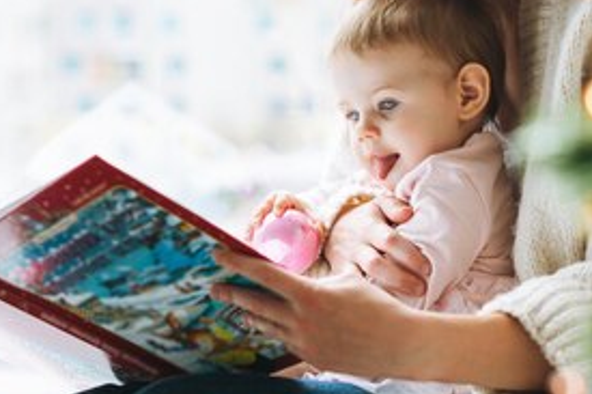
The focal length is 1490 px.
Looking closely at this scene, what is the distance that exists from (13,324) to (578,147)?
0.79 m

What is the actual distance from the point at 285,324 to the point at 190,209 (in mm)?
154

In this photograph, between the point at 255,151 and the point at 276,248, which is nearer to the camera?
the point at 276,248

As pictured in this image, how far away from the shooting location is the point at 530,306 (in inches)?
48.7

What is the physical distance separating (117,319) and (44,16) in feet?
2.13

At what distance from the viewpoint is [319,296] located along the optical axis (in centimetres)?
124

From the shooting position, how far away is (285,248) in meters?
1.52

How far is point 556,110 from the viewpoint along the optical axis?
1.34m

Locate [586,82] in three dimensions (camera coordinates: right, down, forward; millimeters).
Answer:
(261, -102, 1333)

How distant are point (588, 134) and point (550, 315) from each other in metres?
0.55

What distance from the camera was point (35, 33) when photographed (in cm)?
184

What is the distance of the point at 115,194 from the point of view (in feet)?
3.75

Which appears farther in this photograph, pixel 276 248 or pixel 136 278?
pixel 276 248

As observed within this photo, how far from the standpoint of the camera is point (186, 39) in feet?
6.13

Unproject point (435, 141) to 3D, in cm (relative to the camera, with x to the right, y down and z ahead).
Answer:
(14, -6, 147)

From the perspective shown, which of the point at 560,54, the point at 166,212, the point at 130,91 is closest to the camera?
the point at 166,212

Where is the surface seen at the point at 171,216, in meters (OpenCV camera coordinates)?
(-0.10, 0.01, 1.16)

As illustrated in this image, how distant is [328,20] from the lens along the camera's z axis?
189cm

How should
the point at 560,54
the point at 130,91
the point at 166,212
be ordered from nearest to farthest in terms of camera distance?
the point at 166,212 → the point at 560,54 → the point at 130,91

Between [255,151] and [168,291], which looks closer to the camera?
[168,291]

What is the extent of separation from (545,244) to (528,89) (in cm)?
18

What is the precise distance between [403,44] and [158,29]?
1.65ft

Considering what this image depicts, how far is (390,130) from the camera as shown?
147cm
